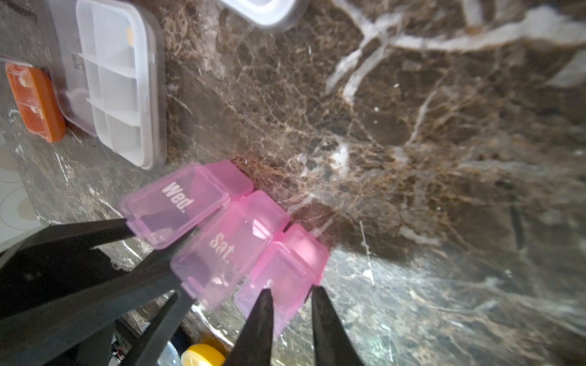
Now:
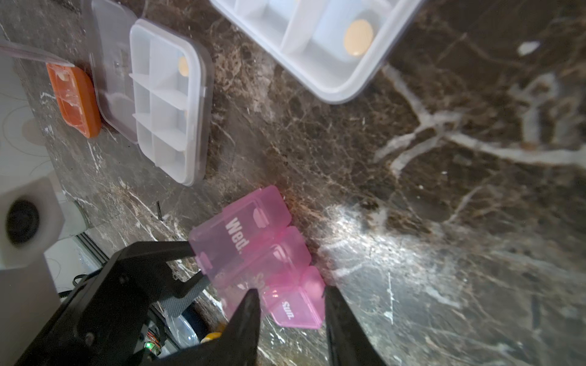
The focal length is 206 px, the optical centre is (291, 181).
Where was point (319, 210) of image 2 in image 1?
[281, 167]
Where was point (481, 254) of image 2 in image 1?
[450, 171]
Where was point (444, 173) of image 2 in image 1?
[396, 86]
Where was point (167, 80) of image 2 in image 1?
[117, 56]
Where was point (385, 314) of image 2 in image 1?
[364, 274]
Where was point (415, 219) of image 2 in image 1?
[376, 149]
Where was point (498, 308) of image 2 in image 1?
[478, 233]
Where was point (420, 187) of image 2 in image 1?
[376, 109]
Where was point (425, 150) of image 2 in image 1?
[374, 65]
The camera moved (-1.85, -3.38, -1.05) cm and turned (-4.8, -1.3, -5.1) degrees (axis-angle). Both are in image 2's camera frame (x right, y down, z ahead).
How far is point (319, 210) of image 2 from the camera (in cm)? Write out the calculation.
Same point in image 1: (281, 167)
Lens distortion: small
Corrected for the turn = (281, 167) rotated by (4.8, 1.3, 5.1) degrees = (288, 149)
Disparity in y = 149 − 210 = -61 px
Pixels from centre = 149 − 181 = -32 px
Depth = (focal length × move down − pixels from centre × move ahead) ÷ disparity = (206 × (-3.38) − (-32) × (-1.05)) ÷ (-61) = (-696.28 − 33.6) ÷ (-61) = -729.88 ÷ (-61) = 12.0 cm
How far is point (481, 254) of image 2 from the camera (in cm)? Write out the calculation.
Same point in image 1: (450, 171)
Lens distortion: small
Corrected for the turn = (450, 171) rotated by (4.8, 1.3, 5.1) degrees = (459, 168)
Disparity in y = 168 − 254 = -86 px
Pixels from centre = 168 − 181 = -13 px
Depth = (focal length × move down − pixels from centre × move ahead) ÷ disparity = (206 × (-3.38) − (-13) × (-1.05)) ÷ (-86) = (-696.28 − 13.65) ÷ (-86) = -709.93 ÷ (-86) = 8.3 cm
